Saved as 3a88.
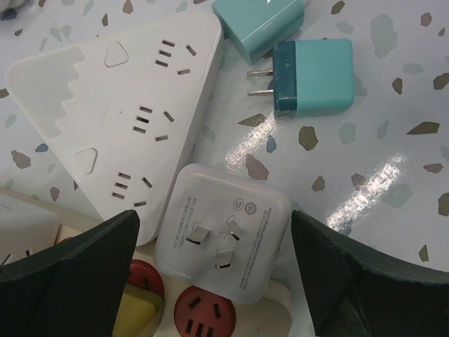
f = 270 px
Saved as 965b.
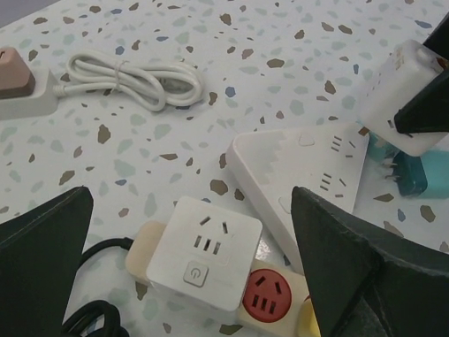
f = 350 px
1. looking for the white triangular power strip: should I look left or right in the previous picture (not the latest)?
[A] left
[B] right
A
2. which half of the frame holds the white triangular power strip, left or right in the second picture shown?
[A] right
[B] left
A
